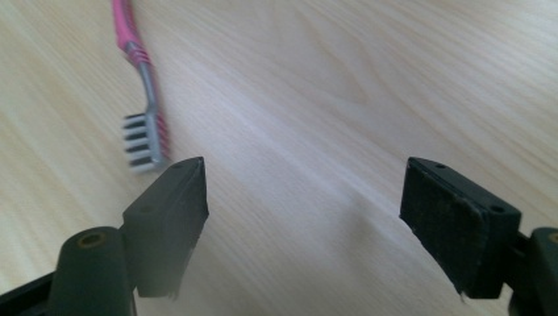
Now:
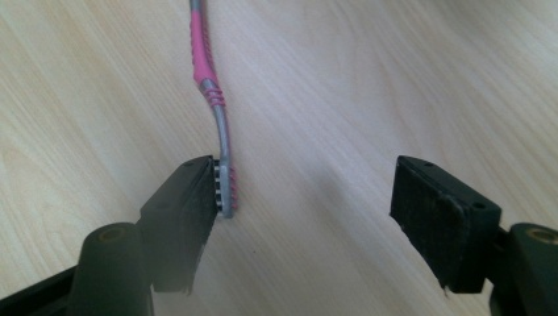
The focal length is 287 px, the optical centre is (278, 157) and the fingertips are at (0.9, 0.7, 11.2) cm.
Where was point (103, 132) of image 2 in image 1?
[28, 113]
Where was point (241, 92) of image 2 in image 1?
[167, 54]
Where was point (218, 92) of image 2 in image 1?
[142, 53]
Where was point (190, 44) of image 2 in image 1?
[112, 16]
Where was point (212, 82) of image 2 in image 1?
[135, 44]
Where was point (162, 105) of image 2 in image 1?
[91, 80]
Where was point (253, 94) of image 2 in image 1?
[179, 53]
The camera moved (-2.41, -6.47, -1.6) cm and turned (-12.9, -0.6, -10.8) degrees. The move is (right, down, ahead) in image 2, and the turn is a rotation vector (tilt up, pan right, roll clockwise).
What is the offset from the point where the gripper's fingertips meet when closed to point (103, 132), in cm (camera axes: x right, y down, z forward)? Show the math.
In image 1: (28, 113)
Lens distortion: small
With the camera's turn undone = (28, 113) rotated by (12.9, 0.6, 10.8) degrees = (33, -7)
Disparity in y = -7 - 132 = -139 px
Pixels from centre = -7 - 157 = -164 px
Depth = (focal length * move down - pixels from centre * move ahead) / disparity = (287 * (-6.47) - (-164) * (-1.6)) / (-139) = (-1856.89 - 262.4) / (-139) = -2119.29 / (-139) = 15.2 cm
Right of the camera = (x - centre x) * depth / focal length = (103 - 278) * 15.2 / 287 = -9.3 cm
Down from the camera = (y - centre y) * depth / focal length = (132 - 157) * 15.2 / 287 = -1.3 cm
Offset = (right, down, depth) - fingertips = (-9.3, -1.3, 15.2) - (0.9, 0.7, 11.2) = (-10.2, -2.0, 4.0) cm
Is that point where the fingertips would close? no
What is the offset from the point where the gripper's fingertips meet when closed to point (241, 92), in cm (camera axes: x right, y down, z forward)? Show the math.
In image 1: (167, 54)
Lens distortion: small
With the camera's turn undone = (167, 54) rotated by (12.9, 0.6, 10.8) degrees = (187, -48)
Disparity in y = -48 - 92 = -140 px
Pixels from centre = -48 - 157 = -205 px
Depth = (focal length * move down - pixels from centre * move ahead) / disparity = (287 * (-6.47) - (-205) * (-1.6)) / (-140) = (-1856.89 - 328) / (-140) = -2184.89 / (-140) = 15.6 cm
Right of the camera = (x - centre x) * depth / focal length = (241 - 278) * 15.6 / 287 = -2.0 cm
Down from the camera = (y - centre y) * depth / focal length = (92 - 157) * 15.6 / 287 = -3.5 cm
Offset = (right, down, depth) - fingertips = (-2.0, -3.5, 15.6) - (0.9, 0.7, 11.2) = (-2.9, -4.2, 4.4) cm
Is that point where the fingertips would close? no
